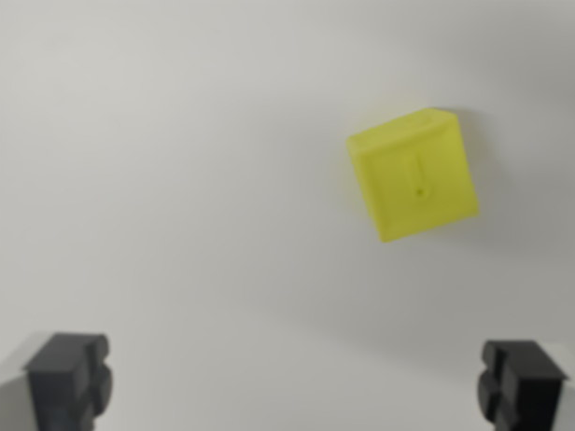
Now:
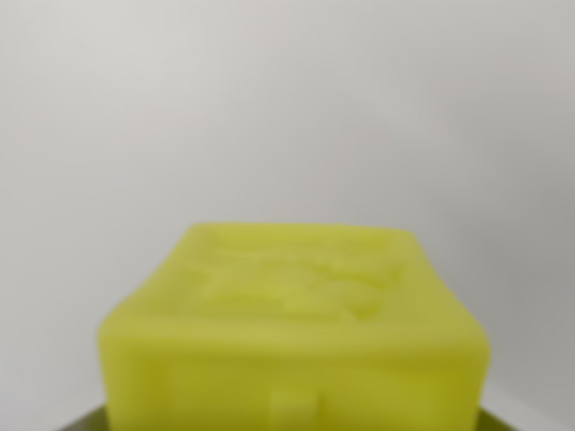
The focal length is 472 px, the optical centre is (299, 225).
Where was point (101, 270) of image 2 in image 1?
[225, 349]
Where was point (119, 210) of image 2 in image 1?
[222, 279]
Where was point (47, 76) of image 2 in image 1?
[95, 167]
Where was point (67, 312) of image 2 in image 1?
[207, 406]
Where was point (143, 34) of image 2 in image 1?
[178, 79]
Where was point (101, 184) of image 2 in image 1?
[192, 259]
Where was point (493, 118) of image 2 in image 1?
out of view
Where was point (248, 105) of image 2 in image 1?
[321, 110]
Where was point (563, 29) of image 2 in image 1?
out of view
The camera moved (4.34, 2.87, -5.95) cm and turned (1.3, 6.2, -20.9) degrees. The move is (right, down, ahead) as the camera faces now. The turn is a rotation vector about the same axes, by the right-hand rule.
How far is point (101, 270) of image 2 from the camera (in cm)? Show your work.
In image 1: (225, 349)
Lens distortion: small
With the camera's turn undone = (225, 349) rotated by (-1.3, -6.2, 20.9) degrees = (129, 319)
Parallax in y = 319 - 270 = 49 px
Pixels from centre = 319 - 225 = 94 px
Depth = (focal length * move down - pixels from centre * move ahead) / parallax = (472 * 2.87 - 94 * (-5.95)) / 49 = (1354.64 - (-559.3)) / 49 = 1913.94 / 49 = 39.1 cm
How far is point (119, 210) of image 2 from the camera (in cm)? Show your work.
In image 1: (222, 279)
Lens distortion: small
With the camera's turn undone = (222, 279) rotated by (-1.3, -6.2, 20.9) degrees = (153, 250)
Parallax in y = 250 - 210 = 40 px
Pixels from centre = 250 - 225 = 25 px
Depth = (focal length * move down - pixels from centre * move ahead) / parallax = (472 * 2.87 - 25 * (-5.95)) / 40 = (1354.64 - (-148.75)) / 40 = 1503.39 / 40 = 37.6 cm
